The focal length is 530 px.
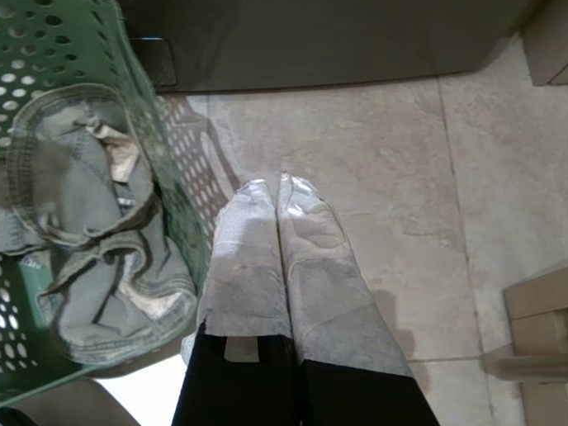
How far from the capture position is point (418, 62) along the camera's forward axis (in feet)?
2.377

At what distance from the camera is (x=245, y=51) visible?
0.650 metres

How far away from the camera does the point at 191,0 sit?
1.810 ft

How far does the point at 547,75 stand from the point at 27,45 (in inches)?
26.70

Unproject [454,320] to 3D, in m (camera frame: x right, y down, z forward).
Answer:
(0.212, 0.136, 0.696)

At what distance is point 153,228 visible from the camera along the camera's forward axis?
2.209 ft

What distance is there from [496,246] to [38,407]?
62.6 cm

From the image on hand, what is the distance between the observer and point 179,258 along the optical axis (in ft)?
2.251

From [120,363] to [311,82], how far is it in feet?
1.479

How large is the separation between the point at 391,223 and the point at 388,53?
0.219 metres

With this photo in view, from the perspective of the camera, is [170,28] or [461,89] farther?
[461,89]

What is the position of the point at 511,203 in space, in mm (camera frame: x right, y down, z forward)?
(300, -13, 745)

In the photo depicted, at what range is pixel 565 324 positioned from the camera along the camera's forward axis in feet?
1.931

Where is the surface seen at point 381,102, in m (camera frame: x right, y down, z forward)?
(0.135, -0.157, 0.776)

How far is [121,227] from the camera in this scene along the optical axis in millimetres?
637

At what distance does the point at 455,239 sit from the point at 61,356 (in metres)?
0.529

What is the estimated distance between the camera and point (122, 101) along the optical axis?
63.2 centimetres

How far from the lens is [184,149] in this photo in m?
0.743

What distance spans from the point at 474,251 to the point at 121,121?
1.612 ft
